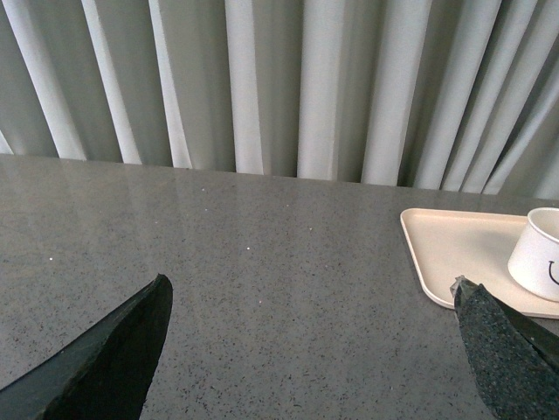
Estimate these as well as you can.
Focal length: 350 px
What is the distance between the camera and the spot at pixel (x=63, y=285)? Roughly 43 cm
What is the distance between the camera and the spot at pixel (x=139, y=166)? Roughly 74 cm
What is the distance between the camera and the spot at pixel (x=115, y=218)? Roughly 57 cm
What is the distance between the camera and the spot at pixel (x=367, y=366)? Roughly 34 cm
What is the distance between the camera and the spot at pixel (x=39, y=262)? Roughly 47 cm
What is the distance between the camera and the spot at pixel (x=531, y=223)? Roughly 41 cm
